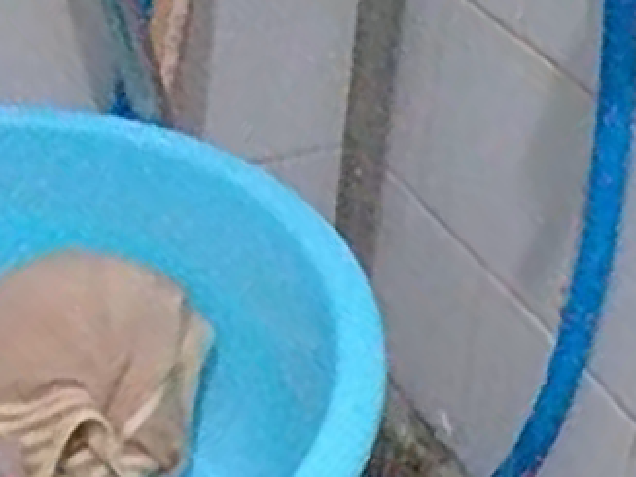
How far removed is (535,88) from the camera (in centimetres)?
73.2

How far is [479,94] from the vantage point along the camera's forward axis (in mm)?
769

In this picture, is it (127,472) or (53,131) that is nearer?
(127,472)

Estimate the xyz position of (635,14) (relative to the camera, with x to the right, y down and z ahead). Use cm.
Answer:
(14.8, -10.4, 62.4)

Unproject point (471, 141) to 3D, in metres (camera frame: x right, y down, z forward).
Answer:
(0.090, -0.057, 0.791)

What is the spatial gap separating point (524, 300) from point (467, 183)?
0.252ft

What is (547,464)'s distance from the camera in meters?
0.777

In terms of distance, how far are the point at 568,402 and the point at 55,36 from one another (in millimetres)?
353

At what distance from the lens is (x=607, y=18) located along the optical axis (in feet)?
2.073

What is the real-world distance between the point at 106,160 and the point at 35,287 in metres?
0.075

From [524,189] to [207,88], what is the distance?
20.9 centimetres

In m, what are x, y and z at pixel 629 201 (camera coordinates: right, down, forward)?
(0.153, -0.018, 0.662)

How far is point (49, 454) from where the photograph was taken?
1.889 ft

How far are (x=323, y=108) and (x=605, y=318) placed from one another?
278 millimetres

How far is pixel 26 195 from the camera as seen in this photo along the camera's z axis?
0.670 m

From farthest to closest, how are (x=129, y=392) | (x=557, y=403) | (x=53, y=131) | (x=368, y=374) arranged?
(x=557, y=403), (x=53, y=131), (x=129, y=392), (x=368, y=374)

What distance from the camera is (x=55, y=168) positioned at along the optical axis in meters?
0.672

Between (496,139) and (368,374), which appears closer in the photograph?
(368,374)

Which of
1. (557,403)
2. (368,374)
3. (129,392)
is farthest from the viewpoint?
(557,403)

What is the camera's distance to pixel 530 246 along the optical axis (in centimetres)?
77.4

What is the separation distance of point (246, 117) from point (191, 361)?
0.274 meters

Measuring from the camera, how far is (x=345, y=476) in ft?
1.633

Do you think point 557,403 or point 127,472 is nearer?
point 127,472
